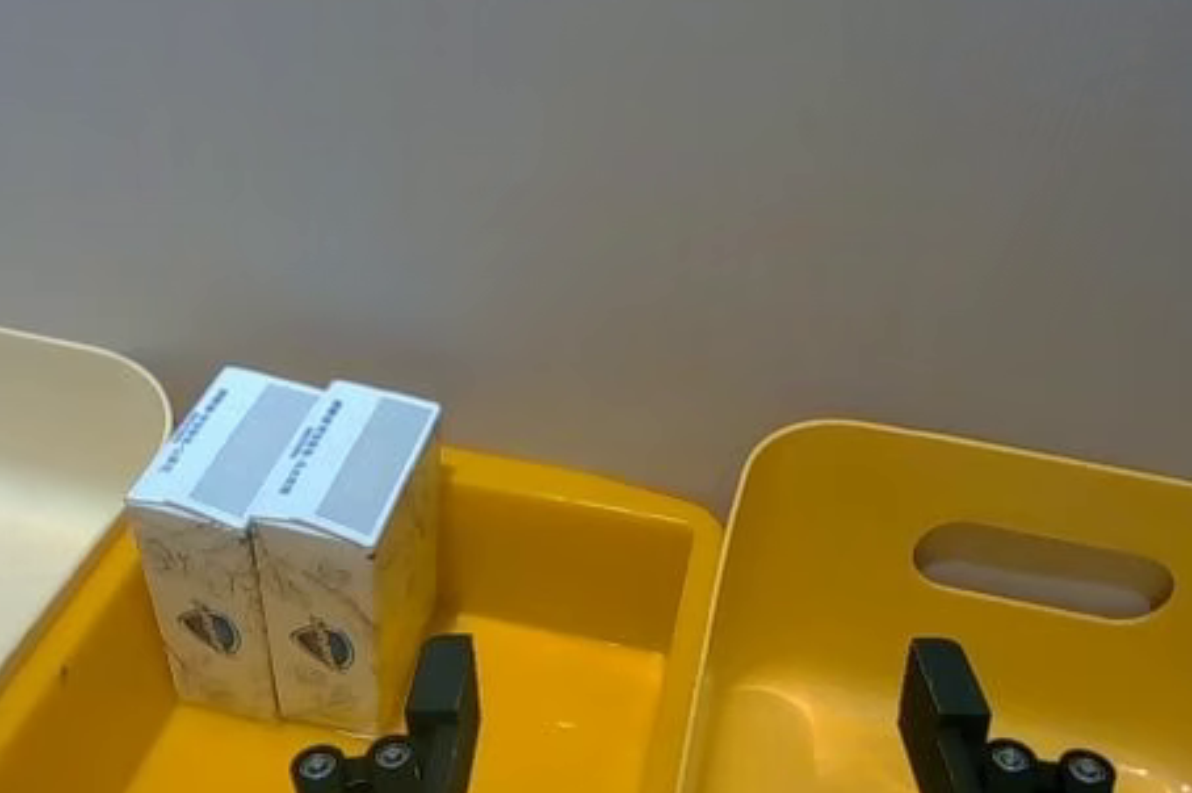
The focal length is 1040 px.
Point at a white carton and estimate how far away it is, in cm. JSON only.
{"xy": [190, 502], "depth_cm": 27.7}
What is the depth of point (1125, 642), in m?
0.34
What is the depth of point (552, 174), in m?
0.28
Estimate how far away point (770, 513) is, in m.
0.32
